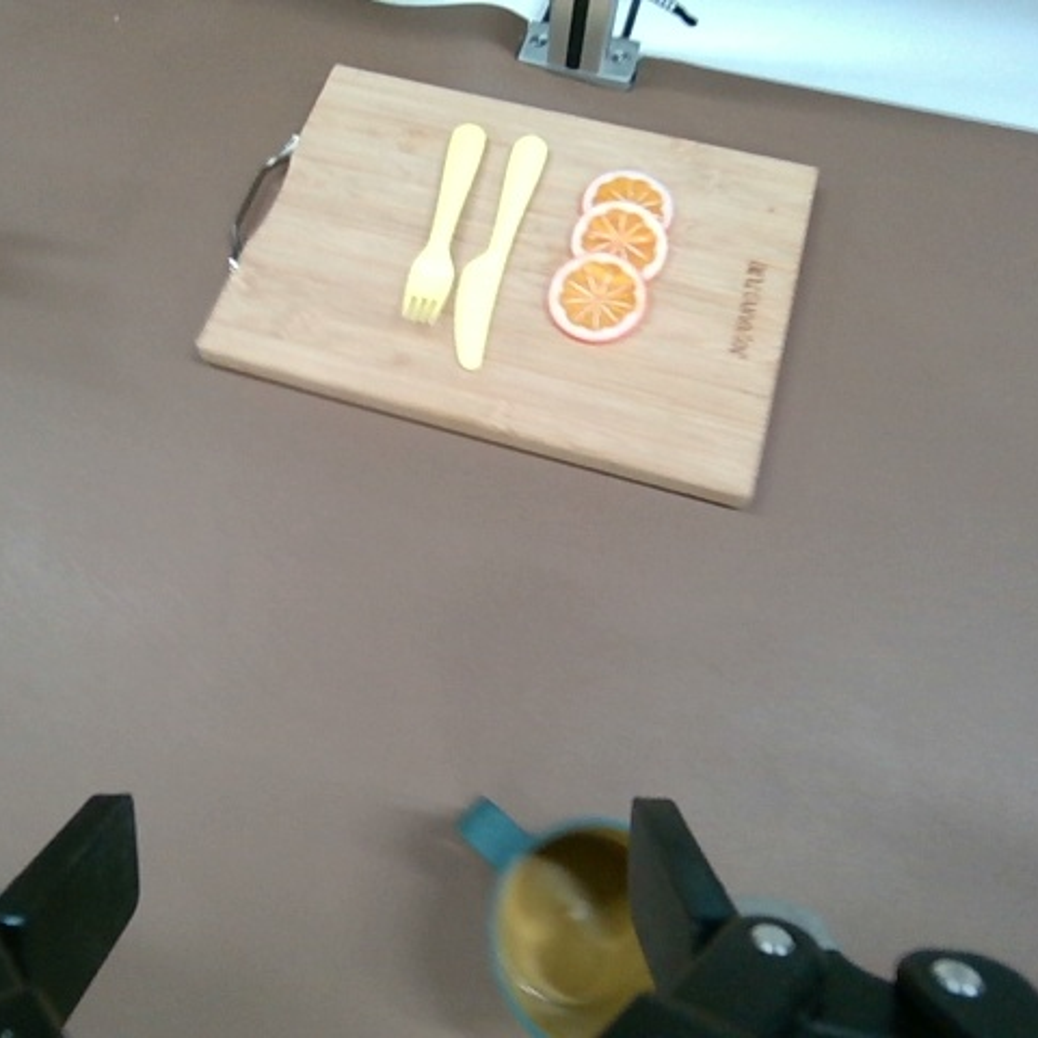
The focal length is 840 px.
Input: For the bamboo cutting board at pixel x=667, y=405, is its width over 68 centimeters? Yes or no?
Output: No
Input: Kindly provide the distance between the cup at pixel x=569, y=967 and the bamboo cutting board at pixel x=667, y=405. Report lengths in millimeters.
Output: 289
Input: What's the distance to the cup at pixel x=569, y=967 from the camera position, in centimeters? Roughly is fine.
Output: 35
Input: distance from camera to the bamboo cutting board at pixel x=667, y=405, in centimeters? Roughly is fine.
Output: 47
